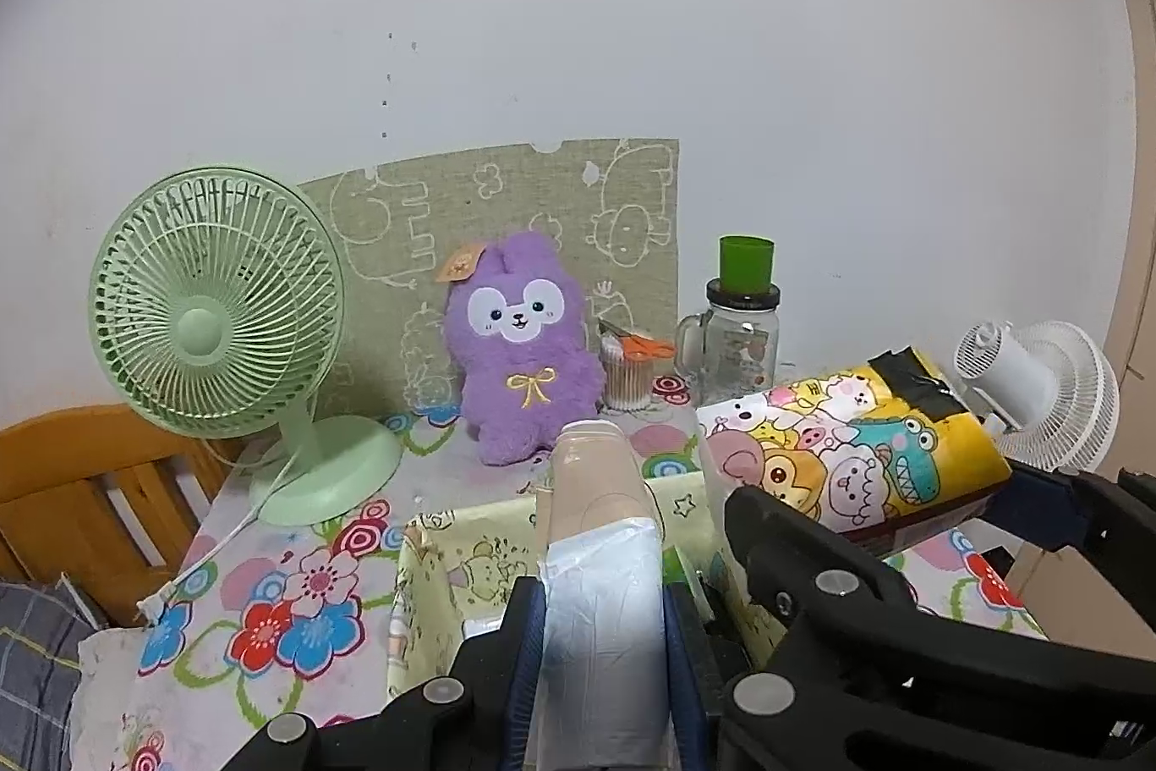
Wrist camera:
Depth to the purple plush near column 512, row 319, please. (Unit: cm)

46.3 centimetres

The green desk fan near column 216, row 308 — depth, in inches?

10.7 inches

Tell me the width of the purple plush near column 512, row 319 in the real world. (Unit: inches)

4.8 inches

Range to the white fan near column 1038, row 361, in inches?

21.4 inches

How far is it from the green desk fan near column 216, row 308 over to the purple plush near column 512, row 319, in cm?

26.4 centimetres

